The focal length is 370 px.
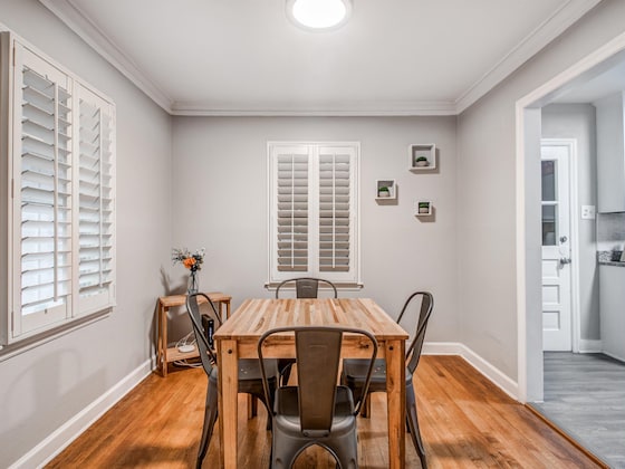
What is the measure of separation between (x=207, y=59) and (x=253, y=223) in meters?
1.62

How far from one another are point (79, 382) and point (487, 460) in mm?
2422

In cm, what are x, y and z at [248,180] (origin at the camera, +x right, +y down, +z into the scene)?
(-67, -57, 387)

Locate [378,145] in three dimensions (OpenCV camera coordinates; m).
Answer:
(0.69, -0.93, 3.86)

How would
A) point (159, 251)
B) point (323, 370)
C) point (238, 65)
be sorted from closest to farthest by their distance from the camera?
1. point (323, 370)
2. point (238, 65)
3. point (159, 251)

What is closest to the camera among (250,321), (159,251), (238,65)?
(250,321)

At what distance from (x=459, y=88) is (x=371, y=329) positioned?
2.63 m

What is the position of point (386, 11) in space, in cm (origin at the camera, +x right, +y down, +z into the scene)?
(44, -132, 219)

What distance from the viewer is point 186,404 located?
8.74 feet

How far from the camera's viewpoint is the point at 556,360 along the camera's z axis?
363cm

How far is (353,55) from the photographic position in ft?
8.95

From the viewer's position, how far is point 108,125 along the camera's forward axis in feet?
8.61

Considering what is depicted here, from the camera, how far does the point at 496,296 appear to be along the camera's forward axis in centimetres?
313

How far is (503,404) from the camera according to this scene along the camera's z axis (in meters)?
2.68

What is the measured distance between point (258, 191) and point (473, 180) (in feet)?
7.00

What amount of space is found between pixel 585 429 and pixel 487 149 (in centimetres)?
219

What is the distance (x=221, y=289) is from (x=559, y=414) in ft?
9.89

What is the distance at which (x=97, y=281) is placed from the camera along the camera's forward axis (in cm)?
243

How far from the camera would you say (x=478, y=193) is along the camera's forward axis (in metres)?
3.45

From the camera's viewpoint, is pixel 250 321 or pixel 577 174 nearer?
pixel 250 321

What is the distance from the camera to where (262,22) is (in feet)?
7.57

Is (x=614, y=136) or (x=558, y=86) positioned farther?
(x=614, y=136)

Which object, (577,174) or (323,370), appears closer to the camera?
(323,370)
